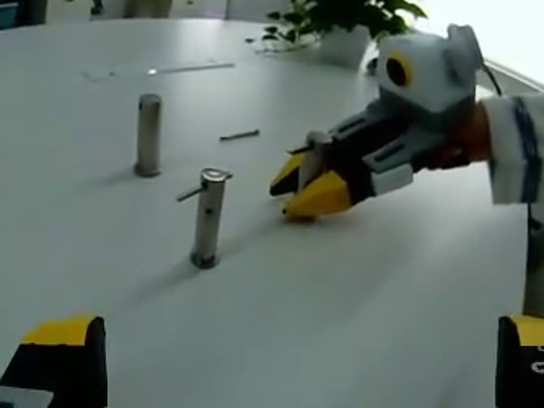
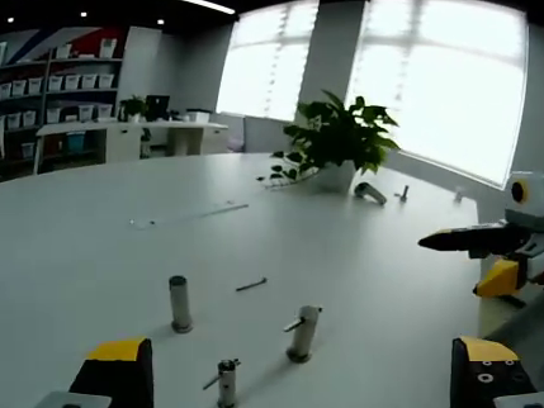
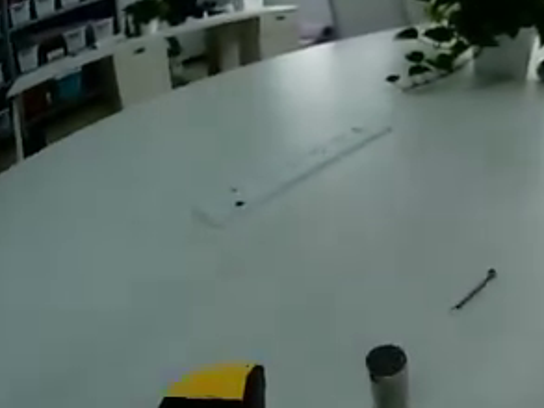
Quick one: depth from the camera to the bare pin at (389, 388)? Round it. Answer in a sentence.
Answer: Relative to the camera, the bare pin at (389, 388) sits at a depth of 16 cm.
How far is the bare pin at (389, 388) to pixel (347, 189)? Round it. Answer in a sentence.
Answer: Between the bare pin at (389, 388) and pixel (347, 189), the distance is 27 cm.
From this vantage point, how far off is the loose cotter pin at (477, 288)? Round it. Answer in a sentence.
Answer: In camera coordinates, the loose cotter pin at (477, 288) has a depth of 26 cm.
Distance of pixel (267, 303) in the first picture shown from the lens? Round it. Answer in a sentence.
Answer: Pixel (267, 303) in the first picture shown sits 20 cm from the camera.
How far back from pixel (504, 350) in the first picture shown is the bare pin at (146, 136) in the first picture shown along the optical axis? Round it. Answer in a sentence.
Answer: The bare pin at (146, 136) in the first picture shown is more remote from the camera than pixel (504, 350) in the first picture shown by 17 cm.
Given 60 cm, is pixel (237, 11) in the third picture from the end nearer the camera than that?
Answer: No.
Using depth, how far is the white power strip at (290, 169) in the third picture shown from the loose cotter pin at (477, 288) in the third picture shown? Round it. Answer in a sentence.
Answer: A string stretched from the white power strip at (290, 169) in the third picture shown to the loose cotter pin at (477, 288) in the third picture shown would measure 27 cm.
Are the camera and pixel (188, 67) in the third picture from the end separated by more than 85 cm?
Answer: No.
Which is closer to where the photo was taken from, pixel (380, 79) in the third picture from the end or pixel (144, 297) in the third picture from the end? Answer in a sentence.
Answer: Of pixel (380, 79) in the third picture from the end and pixel (144, 297) in the third picture from the end, the lower depth value goes to pixel (144, 297) in the third picture from the end.
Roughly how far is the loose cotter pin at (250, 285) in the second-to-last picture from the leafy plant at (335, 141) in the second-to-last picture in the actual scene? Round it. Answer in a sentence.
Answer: The Euclidean distance from the loose cotter pin at (250, 285) in the second-to-last picture to the leafy plant at (335, 141) in the second-to-last picture measures 68 cm.
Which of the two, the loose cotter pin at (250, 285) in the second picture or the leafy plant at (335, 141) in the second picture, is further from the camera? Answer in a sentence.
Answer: Between the loose cotter pin at (250, 285) in the second picture and the leafy plant at (335, 141) in the second picture, the more distant from the lens is the leafy plant.
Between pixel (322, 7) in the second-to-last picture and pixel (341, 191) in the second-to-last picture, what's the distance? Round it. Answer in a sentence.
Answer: The straight-line distance between pixel (322, 7) in the second-to-last picture and pixel (341, 191) in the second-to-last picture is 299 cm.
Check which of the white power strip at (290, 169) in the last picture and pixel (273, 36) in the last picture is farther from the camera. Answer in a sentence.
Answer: Between pixel (273, 36) in the last picture and the white power strip at (290, 169) in the last picture, the one that lies farther from the camera is pixel (273, 36) in the last picture.
